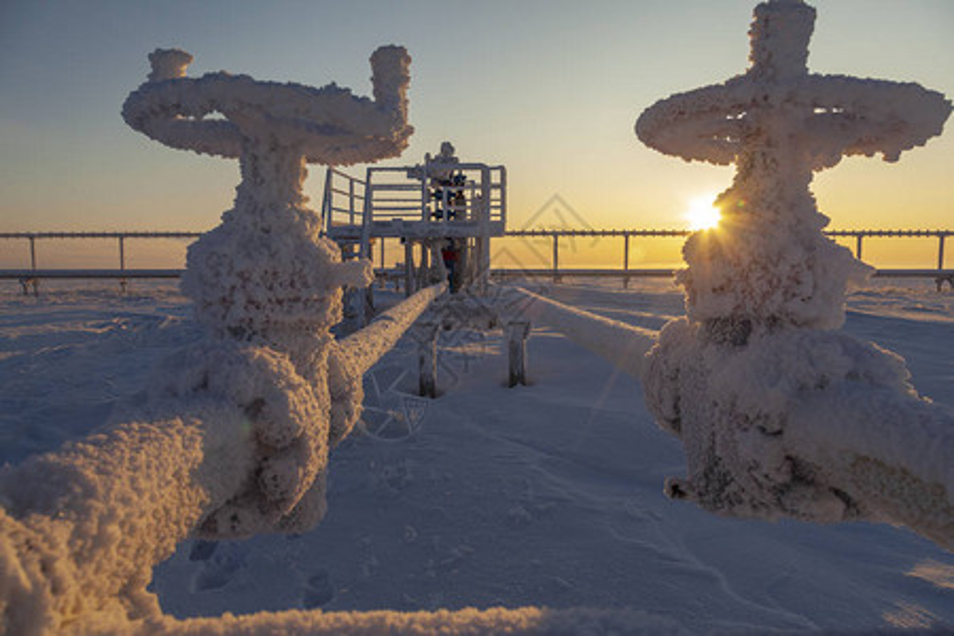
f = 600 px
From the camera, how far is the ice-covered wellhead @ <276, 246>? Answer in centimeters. approx. 91.5 cm
